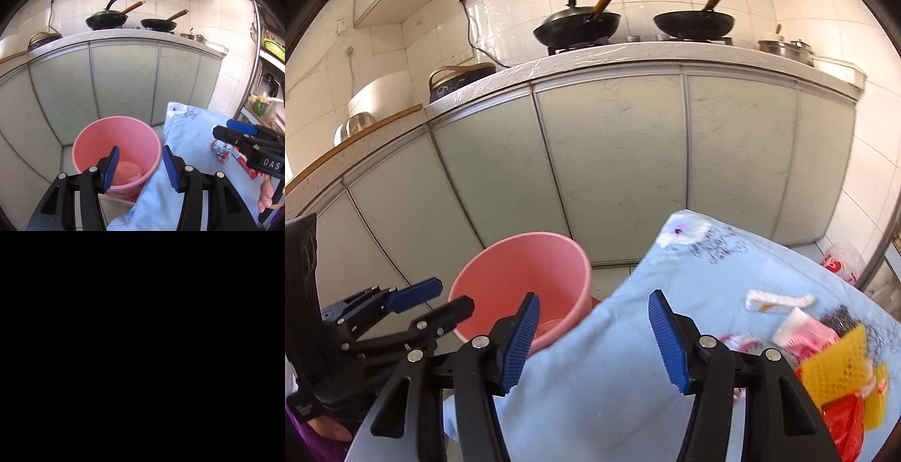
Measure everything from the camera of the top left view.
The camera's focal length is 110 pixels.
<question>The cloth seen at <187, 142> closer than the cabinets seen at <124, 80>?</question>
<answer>Yes.</answer>
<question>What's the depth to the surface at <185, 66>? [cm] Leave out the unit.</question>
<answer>70.4</answer>
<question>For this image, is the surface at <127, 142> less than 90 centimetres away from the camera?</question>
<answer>Yes.</answer>
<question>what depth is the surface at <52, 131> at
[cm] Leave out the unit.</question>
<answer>60.1</answer>
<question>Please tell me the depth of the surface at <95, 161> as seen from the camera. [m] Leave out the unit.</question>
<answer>0.316</answer>
